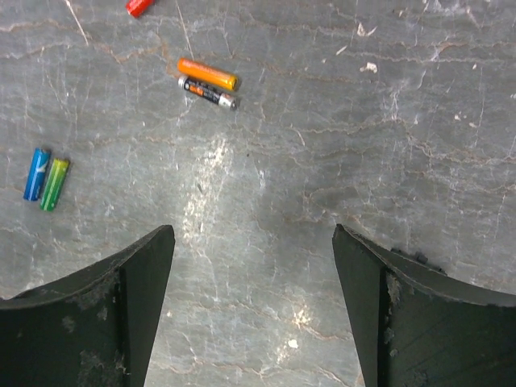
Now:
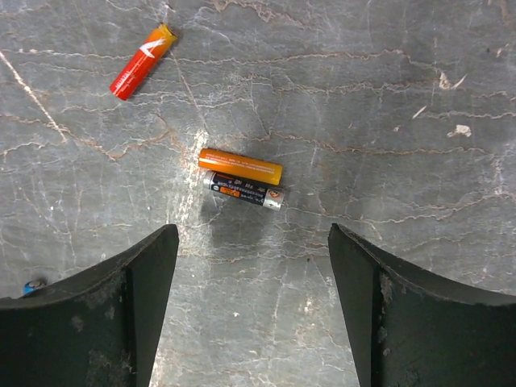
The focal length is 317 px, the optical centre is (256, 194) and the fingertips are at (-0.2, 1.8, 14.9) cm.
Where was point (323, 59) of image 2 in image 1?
[277, 5]
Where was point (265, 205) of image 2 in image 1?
[220, 104]
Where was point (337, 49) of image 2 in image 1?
out of view
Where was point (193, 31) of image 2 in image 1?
out of view
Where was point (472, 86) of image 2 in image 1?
[380, 35]
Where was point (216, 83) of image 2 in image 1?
[200, 14]
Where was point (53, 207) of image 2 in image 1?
[68, 93]
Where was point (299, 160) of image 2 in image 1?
[251, 76]
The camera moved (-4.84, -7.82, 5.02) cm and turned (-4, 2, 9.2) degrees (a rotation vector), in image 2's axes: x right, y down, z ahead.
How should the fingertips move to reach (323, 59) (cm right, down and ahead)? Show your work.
Same point in image 1: (277, 5)
Lens distortion: small
With the camera's turn undone = (277, 5) rotated by (4, -2, -9.2) degrees = (233, -26)
Shift in x = 233 - 323 = -90 px
Pixels from centre = 233 - 256 = -23 px
Depth = (focal length * move right - pixels from centre * move ahead) / shift = (317 * (-4.84) - (-23) * 5.02) / (-90) = (-1534.28 - (-115.46)) / (-90) = -1418.82 / (-90) = 15.8 cm
Right of the camera = (x - centre x) * depth / focal length = (323 - 256) * 15.8 / 317 = 3.3 cm
Down from the camera = (y - centre y) * depth / focal length = (59 - 194) * 15.8 / 317 = -6.7 cm
Offset = (right, down, depth) - fingertips = (3.3, -6.7, 15.8) - (-0.2, 1.8, 14.9) = (3.5, -8.5, 0.9) cm
If I closed now, would that point be between the fingertips? no
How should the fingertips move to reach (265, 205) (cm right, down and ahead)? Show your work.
Same point in image 1: (220, 104)
Lens distortion: small
With the camera's turn undone = (220, 104) rotated by (4, -2, -9.2) degrees = (192, 87)
Shift in y = 87 - 205 = -118 px
Pixels from centre = 87 - 194 = -107 px
Depth = (focal length * move down - pixels from centre * move ahead) / shift = (317 * (-7.82) - (-107) * 5.02) / (-118) = (-2478.94 - (-537.14)) / (-118) = -1941.8 / (-118) = 16.5 cm
Right of the camera = (x - centre x) * depth / focal length = (265 - 256) * 16.5 / 317 = 0.5 cm
Down from the camera = (y - centre y) * depth / focal length = (205 - 194) * 16.5 / 317 = 0.6 cm
Offset = (right, down, depth) - fingertips = (0.5, 0.6, 16.5) - (-0.2, 1.8, 14.9) = (0.7, -1.2, 1.6) cm
If I closed now, would that point be between the fingertips? no
